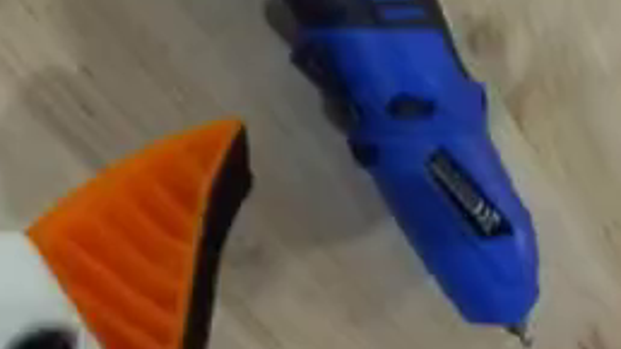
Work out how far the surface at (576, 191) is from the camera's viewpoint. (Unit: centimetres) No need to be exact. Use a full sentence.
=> In camera coordinates, the surface at (576, 191) has a depth of 40 centimeters.
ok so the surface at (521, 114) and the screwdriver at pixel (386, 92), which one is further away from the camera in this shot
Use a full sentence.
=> Between the screwdriver at pixel (386, 92) and the surface at (521, 114), the one that lies farther from the camera is the surface at (521, 114).
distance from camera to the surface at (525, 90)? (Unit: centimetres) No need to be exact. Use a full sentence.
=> The depth of the surface at (525, 90) is 37 centimeters.
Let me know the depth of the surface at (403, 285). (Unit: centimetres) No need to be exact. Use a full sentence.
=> The estimated depth of the surface at (403, 285) from the camera is 39 centimeters.
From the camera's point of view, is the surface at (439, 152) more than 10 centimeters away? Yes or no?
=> yes
